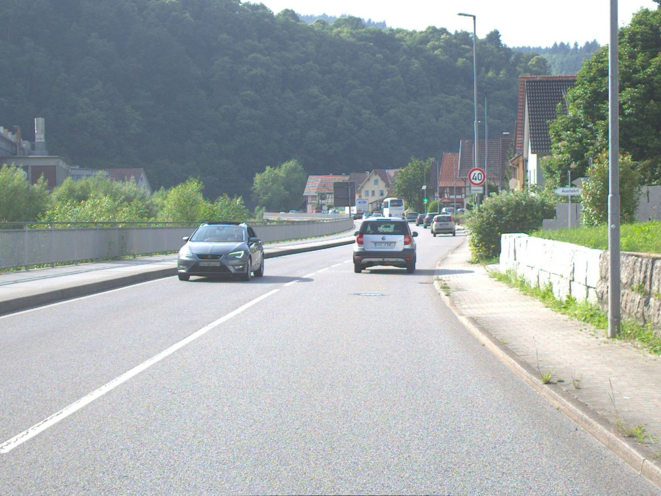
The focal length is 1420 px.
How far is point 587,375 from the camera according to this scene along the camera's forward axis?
13.2 m

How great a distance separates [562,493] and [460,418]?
117 inches

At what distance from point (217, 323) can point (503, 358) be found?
5822 mm

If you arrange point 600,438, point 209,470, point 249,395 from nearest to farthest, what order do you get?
point 209,470 → point 600,438 → point 249,395

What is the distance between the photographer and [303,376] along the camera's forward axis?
46.1 feet

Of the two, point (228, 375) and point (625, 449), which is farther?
point (228, 375)

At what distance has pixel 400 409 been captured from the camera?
11671 millimetres

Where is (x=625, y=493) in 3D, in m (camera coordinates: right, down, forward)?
(1.70, 1.40, 8.16)

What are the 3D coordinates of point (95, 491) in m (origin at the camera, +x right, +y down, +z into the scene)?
(-1.33, 1.37, 8.04)

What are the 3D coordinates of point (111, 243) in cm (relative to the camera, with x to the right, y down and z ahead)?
(-660, -15, 4267)

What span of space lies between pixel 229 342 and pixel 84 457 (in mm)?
8586

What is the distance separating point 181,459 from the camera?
9.17m

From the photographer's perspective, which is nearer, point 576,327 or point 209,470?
point 209,470

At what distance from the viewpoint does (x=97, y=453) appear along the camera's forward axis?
921 centimetres

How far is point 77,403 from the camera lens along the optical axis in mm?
11799

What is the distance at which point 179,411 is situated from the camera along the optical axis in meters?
11.4

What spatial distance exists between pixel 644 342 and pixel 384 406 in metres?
5.15

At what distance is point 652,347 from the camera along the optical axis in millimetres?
15329

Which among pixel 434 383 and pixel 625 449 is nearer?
pixel 625 449

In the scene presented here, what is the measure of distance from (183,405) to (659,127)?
36.7 m

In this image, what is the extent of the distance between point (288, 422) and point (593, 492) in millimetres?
3227

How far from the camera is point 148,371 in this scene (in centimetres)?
1429

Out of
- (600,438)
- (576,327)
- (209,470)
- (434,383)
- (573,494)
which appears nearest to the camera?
(573,494)
